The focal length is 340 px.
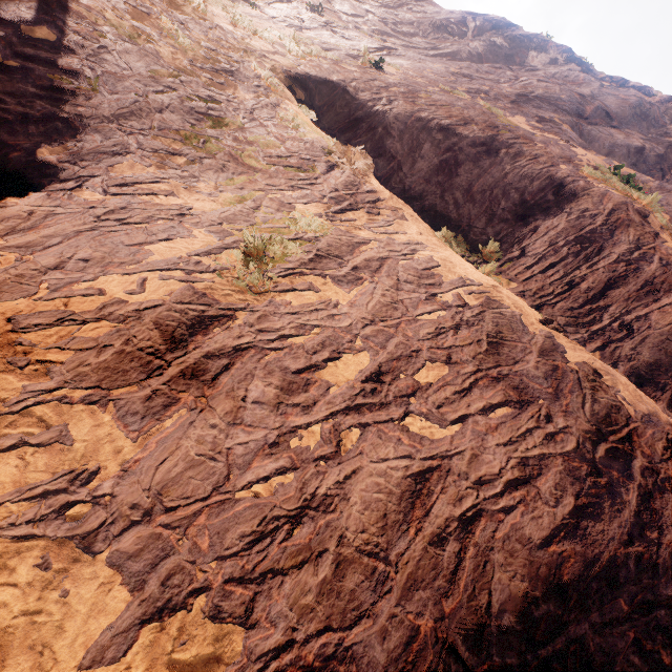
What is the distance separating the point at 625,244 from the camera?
840cm

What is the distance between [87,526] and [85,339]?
6.11ft

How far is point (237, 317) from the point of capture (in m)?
4.35

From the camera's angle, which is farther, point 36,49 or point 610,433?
point 36,49

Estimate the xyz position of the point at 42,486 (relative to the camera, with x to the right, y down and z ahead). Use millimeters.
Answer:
(-2390, 1227, 2736)

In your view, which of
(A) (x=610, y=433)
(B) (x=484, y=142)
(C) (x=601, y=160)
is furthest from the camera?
(C) (x=601, y=160)

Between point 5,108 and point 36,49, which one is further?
point 36,49

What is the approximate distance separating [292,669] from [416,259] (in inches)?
230

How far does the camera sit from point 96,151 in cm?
579

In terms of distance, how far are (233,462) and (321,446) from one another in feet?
2.92

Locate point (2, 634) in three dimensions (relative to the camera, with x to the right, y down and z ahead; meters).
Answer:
(-2.18, 1.95, 2.20)

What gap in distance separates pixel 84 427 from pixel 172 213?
3704mm

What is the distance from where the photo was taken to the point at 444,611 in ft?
9.71

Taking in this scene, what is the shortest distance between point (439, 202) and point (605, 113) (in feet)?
59.8

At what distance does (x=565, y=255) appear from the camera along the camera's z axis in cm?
874

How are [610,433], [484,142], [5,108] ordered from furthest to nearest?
1. [484,142]
2. [5,108]
3. [610,433]

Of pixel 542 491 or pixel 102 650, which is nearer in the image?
pixel 102 650

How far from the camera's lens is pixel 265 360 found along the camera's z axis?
13.2 feet

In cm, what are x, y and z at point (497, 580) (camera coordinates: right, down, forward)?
(150, 227, 313)

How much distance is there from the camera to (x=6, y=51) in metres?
5.66

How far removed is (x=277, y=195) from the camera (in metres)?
7.07

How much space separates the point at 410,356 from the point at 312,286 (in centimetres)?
181

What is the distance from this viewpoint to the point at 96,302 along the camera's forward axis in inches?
153
